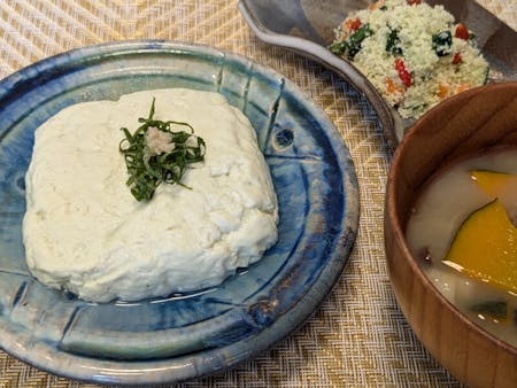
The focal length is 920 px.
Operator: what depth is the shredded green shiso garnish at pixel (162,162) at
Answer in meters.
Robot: 0.41 meters from the camera.
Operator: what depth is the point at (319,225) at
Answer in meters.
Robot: 0.42 meters from the camera.
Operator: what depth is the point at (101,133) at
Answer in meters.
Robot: 0.44 meters from the camera.
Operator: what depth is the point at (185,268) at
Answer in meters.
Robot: 0.40 meters from the camera.
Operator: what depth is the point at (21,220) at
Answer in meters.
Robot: 0.43 meters from the camera.
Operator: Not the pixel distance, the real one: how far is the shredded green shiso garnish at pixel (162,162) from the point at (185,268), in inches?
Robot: It comes to 2 inches.
